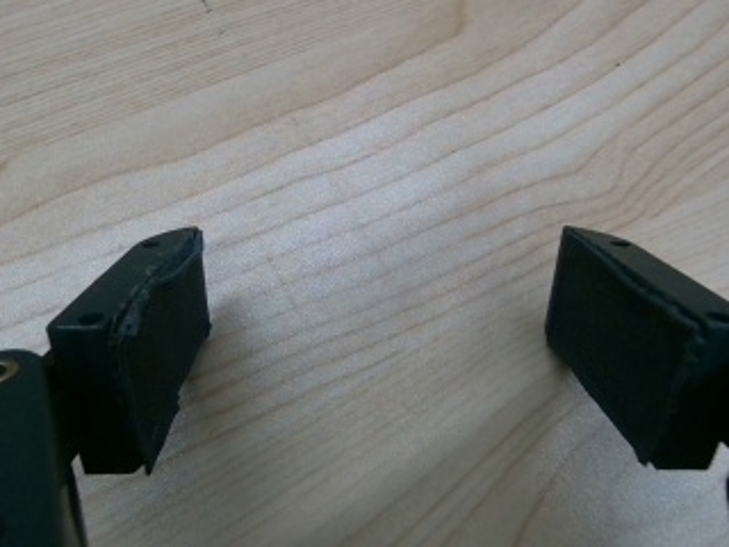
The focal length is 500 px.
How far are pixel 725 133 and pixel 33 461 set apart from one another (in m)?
0.16

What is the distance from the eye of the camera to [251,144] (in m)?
0.12

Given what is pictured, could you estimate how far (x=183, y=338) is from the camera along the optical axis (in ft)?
0.27

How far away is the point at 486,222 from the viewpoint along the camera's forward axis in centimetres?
11.8

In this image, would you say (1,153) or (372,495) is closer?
(372,495)

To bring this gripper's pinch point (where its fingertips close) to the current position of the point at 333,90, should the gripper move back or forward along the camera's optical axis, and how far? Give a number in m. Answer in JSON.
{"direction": "forward", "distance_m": 0.025}

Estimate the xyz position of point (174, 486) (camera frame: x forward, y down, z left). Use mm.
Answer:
(91, 40, 36)

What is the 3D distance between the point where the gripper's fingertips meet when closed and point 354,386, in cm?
2.9

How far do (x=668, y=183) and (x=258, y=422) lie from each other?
0.11 meters

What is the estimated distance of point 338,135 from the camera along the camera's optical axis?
0.13 metres

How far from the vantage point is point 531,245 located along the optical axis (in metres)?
0.12

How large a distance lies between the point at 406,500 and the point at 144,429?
4.9cm

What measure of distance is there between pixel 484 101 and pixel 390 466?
0.313 feet

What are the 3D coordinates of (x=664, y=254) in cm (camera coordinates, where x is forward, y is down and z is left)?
(11.6, -0.4, -6.9)

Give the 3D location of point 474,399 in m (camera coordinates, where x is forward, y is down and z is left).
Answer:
(0.100, 0.025, -0.022)

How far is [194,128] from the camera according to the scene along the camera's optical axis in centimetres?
12.5

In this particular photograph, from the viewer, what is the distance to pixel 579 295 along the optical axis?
8.4 centimetres

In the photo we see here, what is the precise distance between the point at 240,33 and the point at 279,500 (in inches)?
4.86

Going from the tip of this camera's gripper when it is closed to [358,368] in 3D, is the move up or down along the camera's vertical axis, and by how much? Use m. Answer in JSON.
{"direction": "down", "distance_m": 0.024}

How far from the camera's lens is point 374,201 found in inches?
4.67

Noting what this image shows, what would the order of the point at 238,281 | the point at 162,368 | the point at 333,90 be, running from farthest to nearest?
the point at 333,90, the point at 238,281, the point at 162,368

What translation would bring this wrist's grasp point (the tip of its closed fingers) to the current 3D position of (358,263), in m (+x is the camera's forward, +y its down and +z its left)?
(0.004, 0.002, 0.002)

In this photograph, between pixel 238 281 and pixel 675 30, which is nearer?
pixel 238 281

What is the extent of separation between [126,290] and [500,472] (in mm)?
74

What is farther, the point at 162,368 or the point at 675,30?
the point at 675,30

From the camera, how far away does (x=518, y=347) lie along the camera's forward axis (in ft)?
0.34

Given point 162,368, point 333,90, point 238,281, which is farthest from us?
point 333,90
